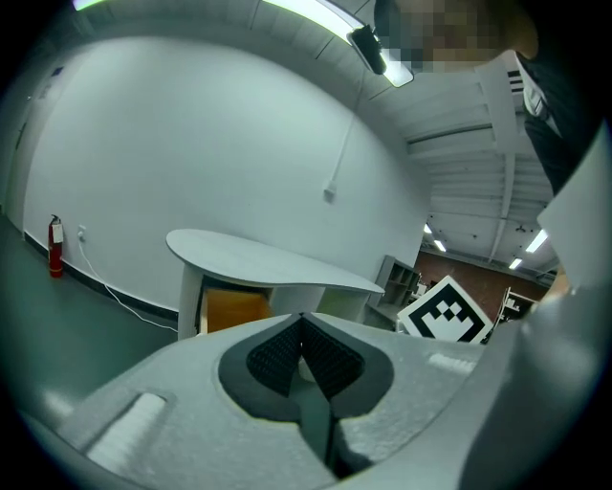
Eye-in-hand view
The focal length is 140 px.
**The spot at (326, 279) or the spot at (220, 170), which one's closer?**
The spot at (326, 279).

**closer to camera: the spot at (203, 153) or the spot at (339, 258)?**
The spot at (203, 153).

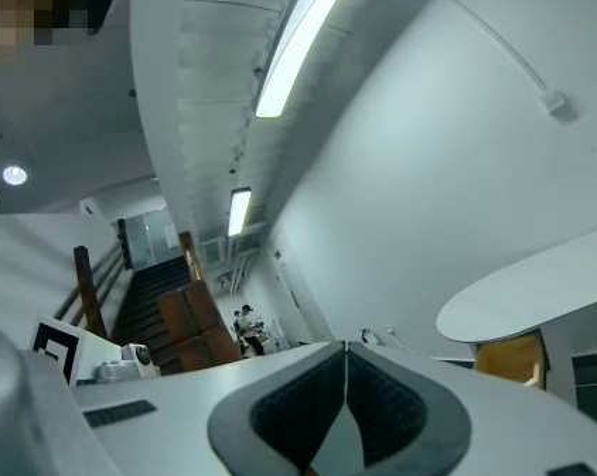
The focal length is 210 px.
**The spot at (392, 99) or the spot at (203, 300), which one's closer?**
The spot at (203, 300).

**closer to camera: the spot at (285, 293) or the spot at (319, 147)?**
The spot at (319, 147).

